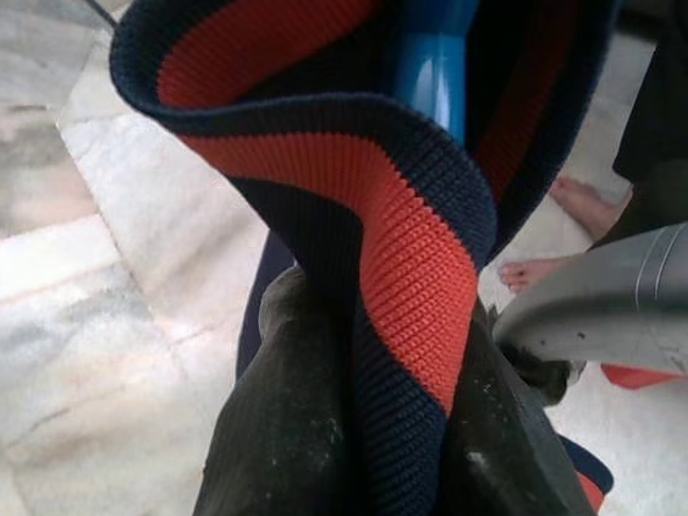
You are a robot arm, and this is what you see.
(1) Can you see a red-striped collar?
Solution: Yes.
